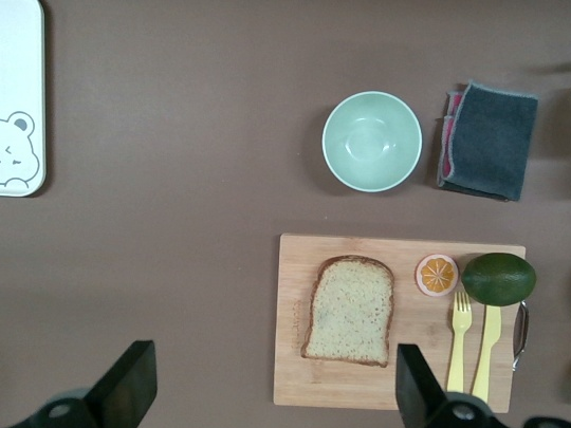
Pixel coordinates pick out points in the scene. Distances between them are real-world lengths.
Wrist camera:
The estimated distance from point column 74, row 337 to point column 439, row 130 is 57.5 centimeters.
The camera sees point column 74, row 337 at a depth of 58.6 centimeters.
The camera sees point column 535, row 223 at a depth of 53.7 centimeters.
